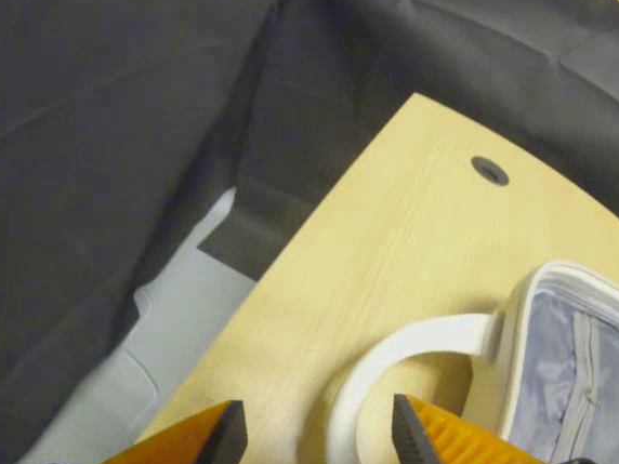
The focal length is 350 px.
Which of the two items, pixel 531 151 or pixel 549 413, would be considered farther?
pixel 531 151

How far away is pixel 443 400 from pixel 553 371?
8.1 cm

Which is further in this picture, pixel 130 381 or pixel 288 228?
pixel 288 228

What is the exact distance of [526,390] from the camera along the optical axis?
0.508 ft

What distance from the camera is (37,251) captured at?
475mm

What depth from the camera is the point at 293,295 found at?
9.25 inches

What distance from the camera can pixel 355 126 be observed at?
0.895 meters

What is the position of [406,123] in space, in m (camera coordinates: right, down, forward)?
(0.136, -0.177, 0.454)

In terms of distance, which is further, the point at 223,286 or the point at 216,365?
the point at 223,286

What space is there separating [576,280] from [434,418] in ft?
0.586

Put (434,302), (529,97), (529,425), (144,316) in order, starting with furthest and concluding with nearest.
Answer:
(144,316), (529,97), (434,302), (529,425)

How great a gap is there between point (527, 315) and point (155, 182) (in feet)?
2.521

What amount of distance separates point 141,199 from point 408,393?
71.9 centimetres

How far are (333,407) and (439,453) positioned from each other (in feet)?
0.256

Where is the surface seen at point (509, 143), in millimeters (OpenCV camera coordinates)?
(344, -183, 507)

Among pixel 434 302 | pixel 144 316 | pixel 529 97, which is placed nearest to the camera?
pixel 434 302

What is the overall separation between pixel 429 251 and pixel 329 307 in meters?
0.117

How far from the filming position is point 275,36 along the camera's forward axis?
0.811m

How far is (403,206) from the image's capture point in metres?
0.326

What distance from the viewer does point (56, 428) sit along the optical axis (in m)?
0.621

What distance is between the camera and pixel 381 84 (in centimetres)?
78.1

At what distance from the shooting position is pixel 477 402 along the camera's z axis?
156 mm

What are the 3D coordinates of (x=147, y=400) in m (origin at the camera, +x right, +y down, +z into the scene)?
(-0.467, 0.533, 0.784)
